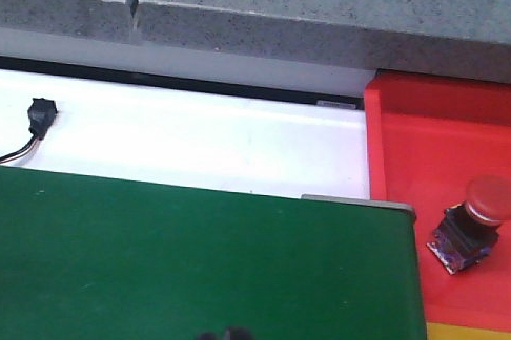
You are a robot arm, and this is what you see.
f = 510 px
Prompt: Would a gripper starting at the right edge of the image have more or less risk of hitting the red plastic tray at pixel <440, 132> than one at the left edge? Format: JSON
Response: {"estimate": "more"}

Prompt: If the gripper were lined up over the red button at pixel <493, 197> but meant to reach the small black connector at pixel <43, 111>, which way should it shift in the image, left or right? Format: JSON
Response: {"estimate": "left"}

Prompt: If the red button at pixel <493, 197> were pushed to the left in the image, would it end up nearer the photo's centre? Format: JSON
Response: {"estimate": "yes"}

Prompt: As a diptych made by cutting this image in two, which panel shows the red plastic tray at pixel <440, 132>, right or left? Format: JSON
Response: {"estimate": "right"}

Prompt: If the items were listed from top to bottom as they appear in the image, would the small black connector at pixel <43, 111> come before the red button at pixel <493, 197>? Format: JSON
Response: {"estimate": "yes"}

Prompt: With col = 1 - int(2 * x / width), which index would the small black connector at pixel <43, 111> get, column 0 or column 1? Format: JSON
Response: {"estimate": "column 1"}

